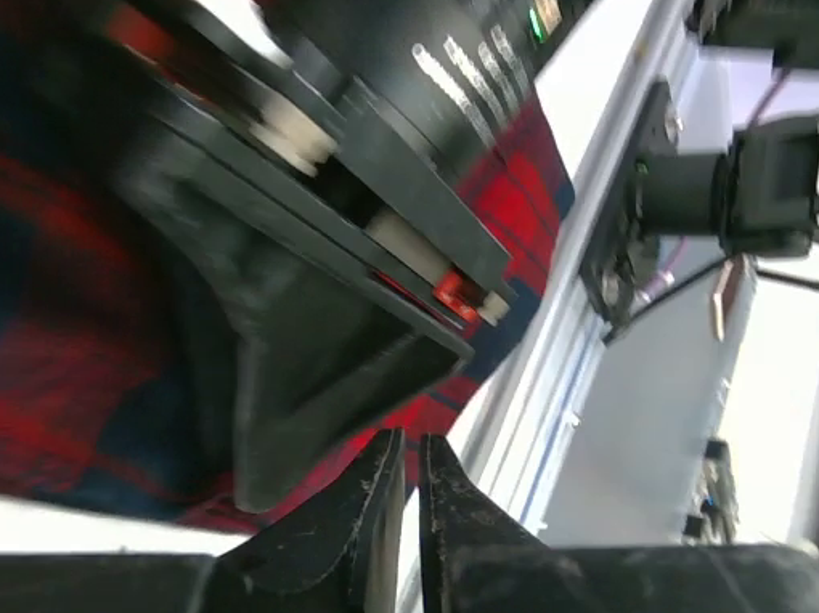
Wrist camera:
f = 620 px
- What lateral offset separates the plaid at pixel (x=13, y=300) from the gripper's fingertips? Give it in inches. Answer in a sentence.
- I'd say 3.6 inches left.
